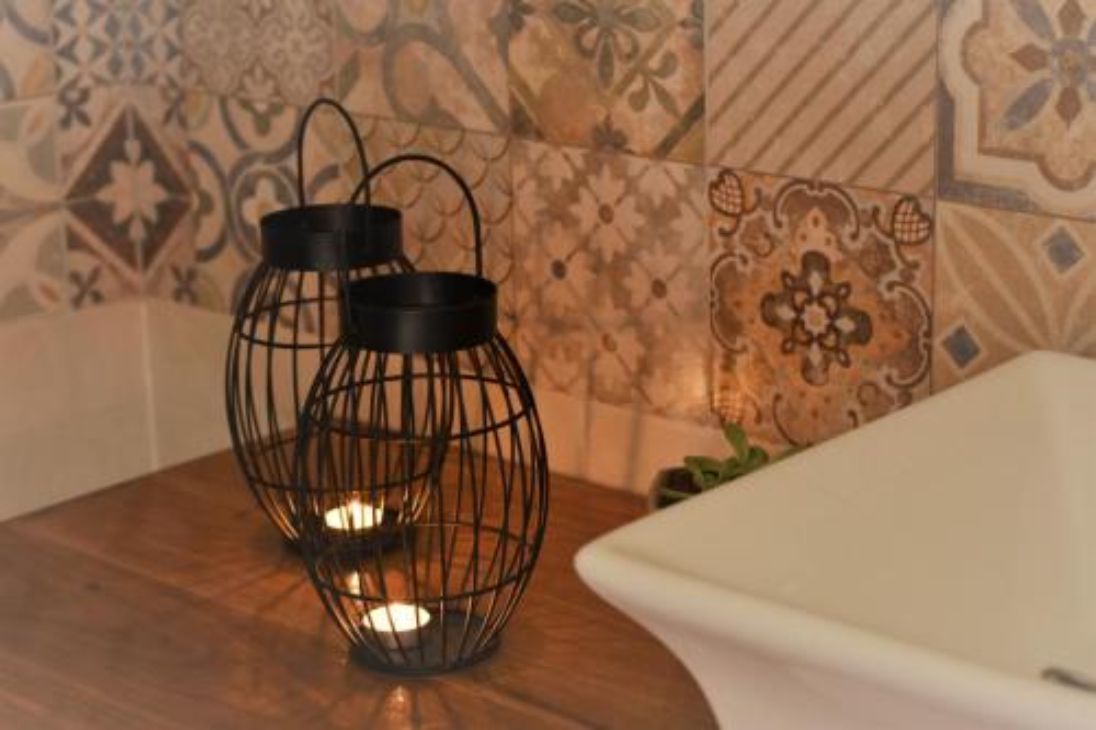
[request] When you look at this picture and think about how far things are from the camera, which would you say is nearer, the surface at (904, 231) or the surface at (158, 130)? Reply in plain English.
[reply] Of the surface at (904, 231) and the surface at (158, 130), the one in front from the camera's view is the surface at (904, 231).
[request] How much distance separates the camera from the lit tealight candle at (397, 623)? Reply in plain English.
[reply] In this image, the depth of the lit tealight candle at (397, 623) is roughly 1.73 m.
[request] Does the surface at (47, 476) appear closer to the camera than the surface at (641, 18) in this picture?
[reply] nope
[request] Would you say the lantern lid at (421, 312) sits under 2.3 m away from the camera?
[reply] yep
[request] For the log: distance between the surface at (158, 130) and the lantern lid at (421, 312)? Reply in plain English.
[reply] Going straight from the surface at (158, 130) to the lantern lid at (421, 312) covers 0.62 m.
